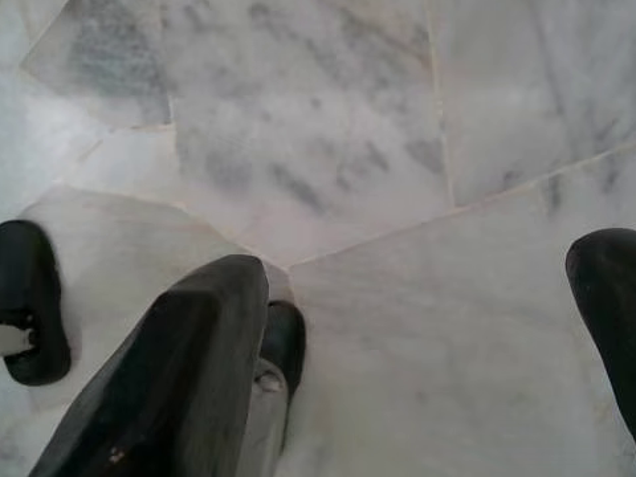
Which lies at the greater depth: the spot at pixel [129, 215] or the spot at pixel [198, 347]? the spot at pixel [129, 215]
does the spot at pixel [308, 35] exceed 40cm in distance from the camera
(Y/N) Y
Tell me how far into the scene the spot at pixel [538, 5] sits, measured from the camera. 62.9cm
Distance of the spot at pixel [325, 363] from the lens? 64.2cm
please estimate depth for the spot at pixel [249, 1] 63.0cm
